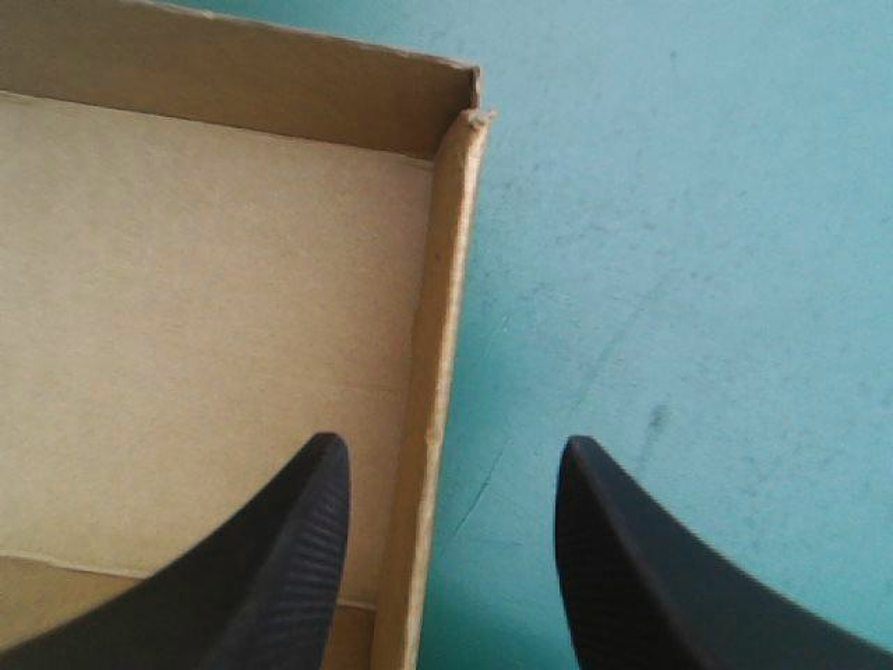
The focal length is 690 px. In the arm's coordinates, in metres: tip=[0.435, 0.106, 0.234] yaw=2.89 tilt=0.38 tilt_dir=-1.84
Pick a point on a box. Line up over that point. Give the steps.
Box: pixel (237, 198)
Going straight down, the gripper lands at: (444, 390)
Gap right in the picture: about -0.082 m
Gap up in the picture: about 0.074 m
Picture right, in the arm's axes = (cos(yaw), sin(yaw)) = (cos(2.89), sin(2.89)) = (-0.969, 0.249)
Picture up, in the arm's axes = (-sin(yaw), cos(yaw)) = (-0.249, -0.969)
Move = gap right * picture right + gap up * picture up = -0.082 * (-0.969, 0.249) + 0.074 * (-0.249, -0.969) = (0.061, -0.092) m
Goal = tip + move = (0.435, 0.106) + (0.061, -0.092) = (0.496, 0.014) m
Length of the move = sqrt(0.061^2 + (-0.092)^2) = 0.110 m
Lined up before moving (within 0.02 m)? 0.110 >= 0.02, so no
